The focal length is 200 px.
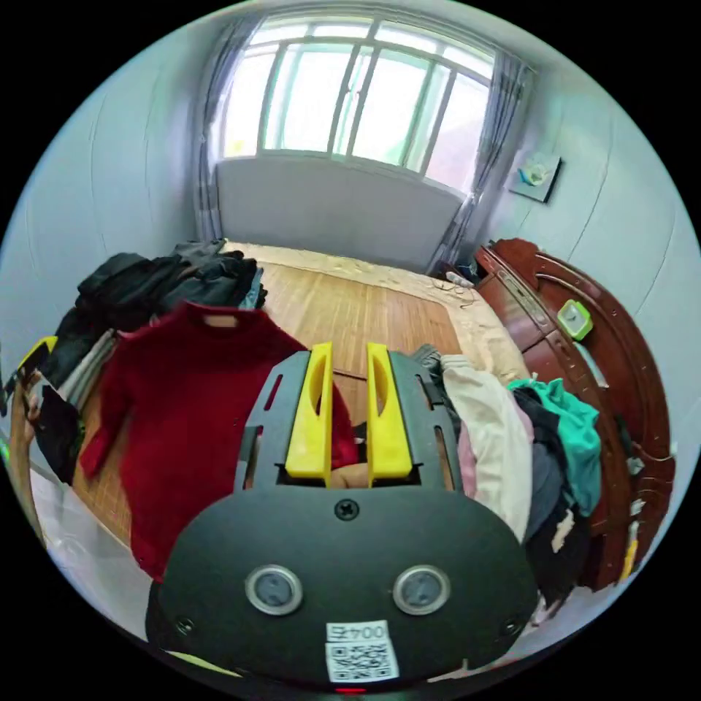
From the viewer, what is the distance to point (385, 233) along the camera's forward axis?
6.125 ft

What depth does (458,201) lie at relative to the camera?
5.097 feet

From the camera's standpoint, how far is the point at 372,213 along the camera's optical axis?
1.731 meters

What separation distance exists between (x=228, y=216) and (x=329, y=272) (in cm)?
172.8

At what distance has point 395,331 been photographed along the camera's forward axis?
101.1 centimetres

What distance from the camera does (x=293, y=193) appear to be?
161.4 cm

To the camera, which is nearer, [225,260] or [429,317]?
[225,260]

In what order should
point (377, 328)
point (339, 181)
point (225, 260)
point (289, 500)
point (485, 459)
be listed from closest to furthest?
point (289, 500) < point (485, 459) < point (225, 260) < point (377, 328) < point (339, 181)

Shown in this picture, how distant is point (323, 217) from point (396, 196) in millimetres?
768

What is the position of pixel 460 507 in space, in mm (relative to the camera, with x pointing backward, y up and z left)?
(-43, -42, -30)

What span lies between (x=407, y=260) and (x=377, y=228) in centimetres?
48.5

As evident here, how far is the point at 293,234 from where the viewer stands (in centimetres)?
191.6

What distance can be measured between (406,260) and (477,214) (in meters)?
0.973

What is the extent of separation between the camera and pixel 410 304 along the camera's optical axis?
120.8cm

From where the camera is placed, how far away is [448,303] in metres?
1.324

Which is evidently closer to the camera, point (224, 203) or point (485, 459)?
point (485, 459)

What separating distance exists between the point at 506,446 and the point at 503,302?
114.0 centimetres

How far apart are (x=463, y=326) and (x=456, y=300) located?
33.5cm

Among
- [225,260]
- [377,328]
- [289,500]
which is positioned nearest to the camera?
[289,500]

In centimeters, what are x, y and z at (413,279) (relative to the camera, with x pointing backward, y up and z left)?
(-144.9, 58.7, -46.6)

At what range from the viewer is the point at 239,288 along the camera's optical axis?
72.4 cm

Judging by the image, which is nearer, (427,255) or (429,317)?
(429,317)

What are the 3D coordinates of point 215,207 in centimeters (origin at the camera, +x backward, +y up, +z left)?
(-164.6, 172.2, 158.9)
